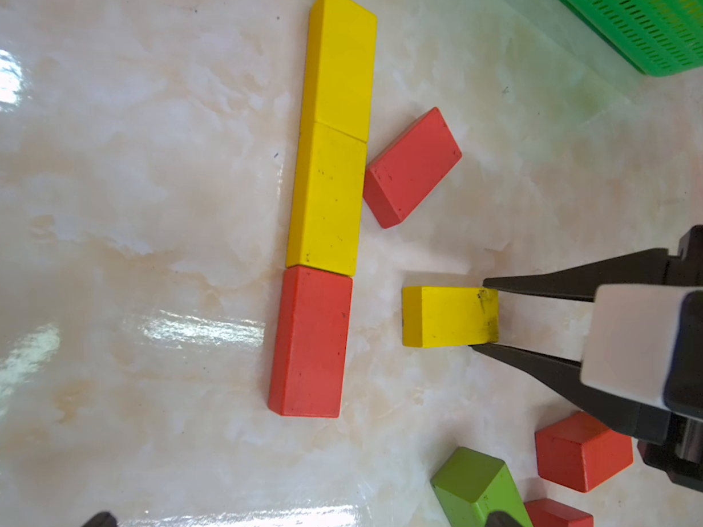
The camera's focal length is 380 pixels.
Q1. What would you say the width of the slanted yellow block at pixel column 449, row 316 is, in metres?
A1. 0.028 m

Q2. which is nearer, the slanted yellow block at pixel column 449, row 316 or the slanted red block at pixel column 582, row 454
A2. the slanted yellow block

